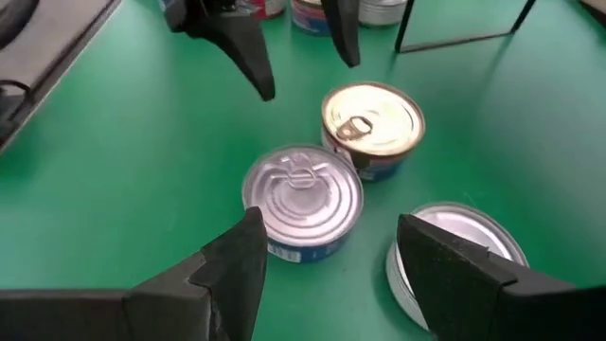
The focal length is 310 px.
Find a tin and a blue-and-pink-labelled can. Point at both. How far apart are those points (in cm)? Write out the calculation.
Tin: pixel (301, 186), depth ≈ 22.7 cm
Blue-and-pink-labelled can: pixel (304, 19), depth ≈ 40.4 cm
Difference in the image plane ≈ 21.2 cm
Depth difference = 40.4 - 22.7 = 17.7 cm
Distance = sqrt(difference in the image plane^2 + depth difference^2) = sqrt(21.2^2 + 17.7^2) = 27.6 cm
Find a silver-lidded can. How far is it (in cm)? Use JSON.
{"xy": [451, 216], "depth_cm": 21.9}
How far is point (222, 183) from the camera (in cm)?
26.0
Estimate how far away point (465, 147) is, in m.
0.30
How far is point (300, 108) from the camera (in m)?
0.32
